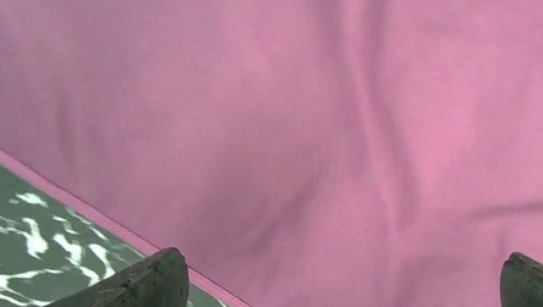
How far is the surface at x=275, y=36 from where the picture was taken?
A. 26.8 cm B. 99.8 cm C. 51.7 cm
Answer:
A
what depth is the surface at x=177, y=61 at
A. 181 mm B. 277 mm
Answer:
B
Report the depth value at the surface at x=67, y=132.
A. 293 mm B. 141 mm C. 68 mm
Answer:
A
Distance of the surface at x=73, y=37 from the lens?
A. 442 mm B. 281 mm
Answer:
B
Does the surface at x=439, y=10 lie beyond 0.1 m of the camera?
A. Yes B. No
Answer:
A
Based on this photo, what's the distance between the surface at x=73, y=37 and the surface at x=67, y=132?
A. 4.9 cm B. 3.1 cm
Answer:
A
